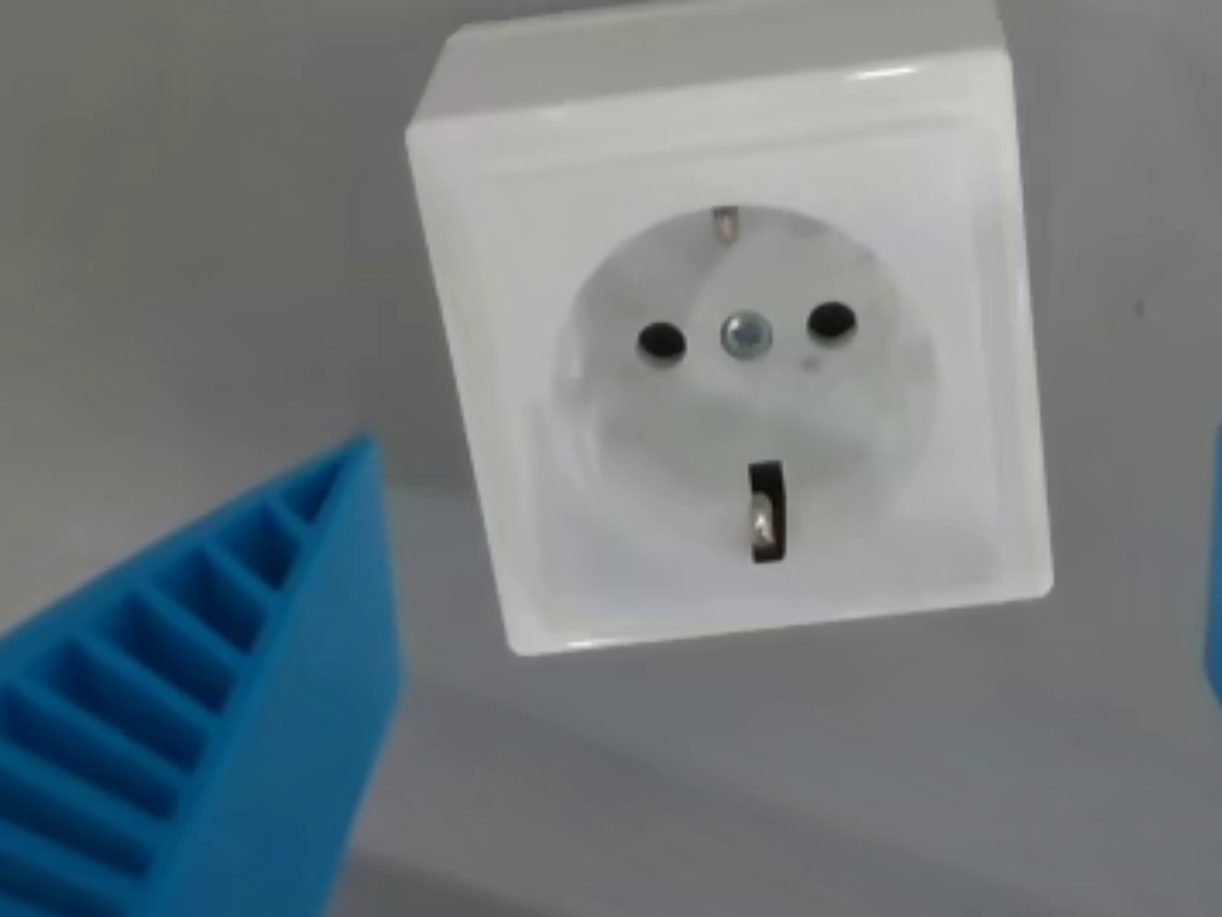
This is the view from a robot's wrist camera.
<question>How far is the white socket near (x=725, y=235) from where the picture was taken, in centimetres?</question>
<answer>It's roughly 21.8 cm from the lens.</answer>
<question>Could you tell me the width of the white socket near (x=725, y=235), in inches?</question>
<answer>I'd put it at 2.3 in.</answer>
